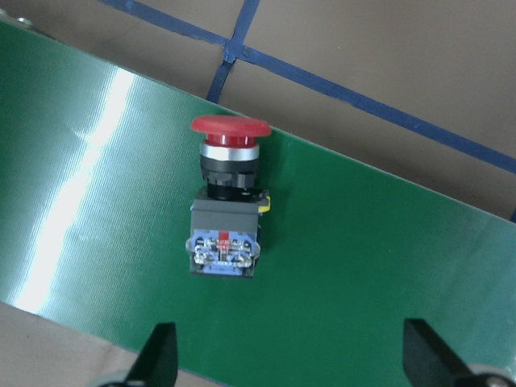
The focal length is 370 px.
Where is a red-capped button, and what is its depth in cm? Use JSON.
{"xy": [226, 131], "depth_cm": 17.3}
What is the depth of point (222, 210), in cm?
18.3
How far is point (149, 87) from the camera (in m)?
0.203
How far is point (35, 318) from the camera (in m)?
0.295
